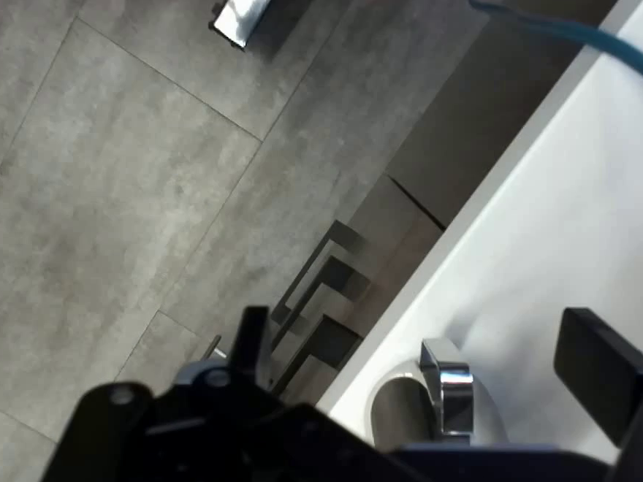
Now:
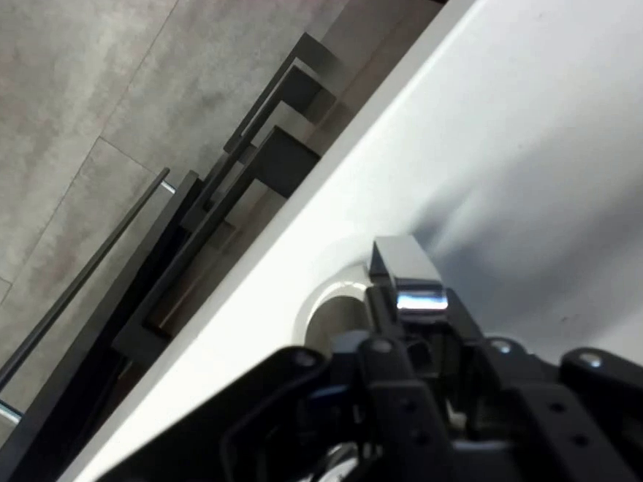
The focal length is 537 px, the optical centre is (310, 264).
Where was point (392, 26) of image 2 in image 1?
[406, 229]
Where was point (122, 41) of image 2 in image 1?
[181, 231]
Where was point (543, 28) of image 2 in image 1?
[499, 260]
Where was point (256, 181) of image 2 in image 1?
[310, 356]
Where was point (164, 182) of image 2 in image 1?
[216, 349]
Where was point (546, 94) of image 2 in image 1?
[509, 299]
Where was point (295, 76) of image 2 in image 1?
[332, 263]
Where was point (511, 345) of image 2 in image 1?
on the gripper
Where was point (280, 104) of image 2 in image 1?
[321, 285]
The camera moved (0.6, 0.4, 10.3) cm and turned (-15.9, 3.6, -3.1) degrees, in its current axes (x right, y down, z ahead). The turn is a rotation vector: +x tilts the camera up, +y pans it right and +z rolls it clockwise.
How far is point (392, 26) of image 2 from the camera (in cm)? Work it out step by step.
In image 1: (406, 229)
Lens distortion: small
Corrected for the turn = (406, 229) rotated by (15.9, -3.6, 3.1) degrees = (382, 78)
Disparity in y = 78 − 26 = 52 px
Pixels from centre = 78 − 264 = -186 px
Depth = (focal length × move down − pixels from centre × move ahead) ÷ disparity = (537 × 0.4 − (-186) × 10.3) ÷ 52 = (214.8 − (-1915.8)) ÷ 52 = 2130.6 ÷ 52 = 41.0 cm
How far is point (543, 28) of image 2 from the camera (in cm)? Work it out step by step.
In image 1: (499, 260)
Lens distortion: small
Corrected for the turn = (499, 260) rotated by (15.9, -3.6, 3.1) degrees = (472, 118)
Disparity in y = 118 − 28 = 90 px
Pixels from centre = 118 − 264 = -146 px
Depth = (focal length × move down − pixels from centre × move ahead) ÷ disparity = (537 × 0.4 − (-146) × 10.3) ÷ 90 = (214.8 − (-1503.8)) ÷ 90 = 1718.6 ÷ 90 = 19.1 cm
